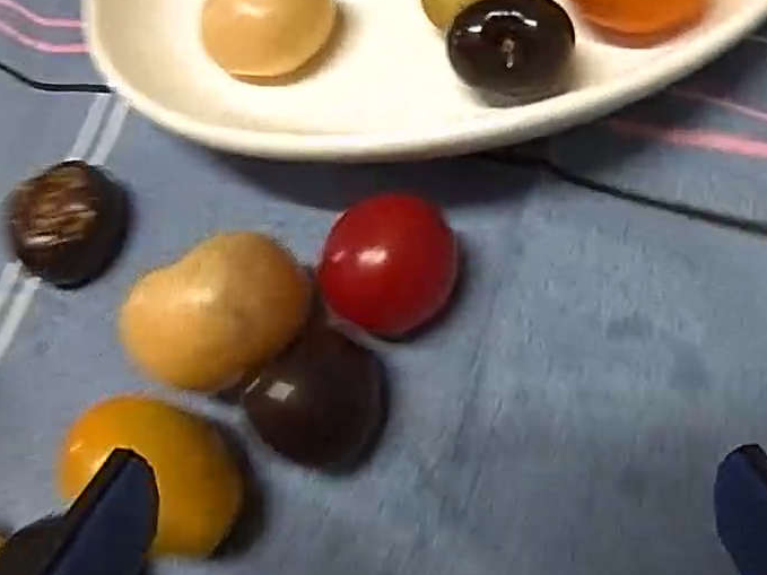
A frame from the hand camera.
[request] Would a hand coming straight in from the left edge of the frame pass the red fruit seen at column 390, row 259's horizontal position before reaching the dark purple fruit seen at column 508, row 44's?
1: yes
2: no
[reply] 1: yes
[request] If the gripper were directly over the dark purple fruit seen at column 508, row 44 but should be over the red fruit seen at column 390, row 259, which way should it shift to correct the error, right or left?
1: left
2: right
[reply] 1: left
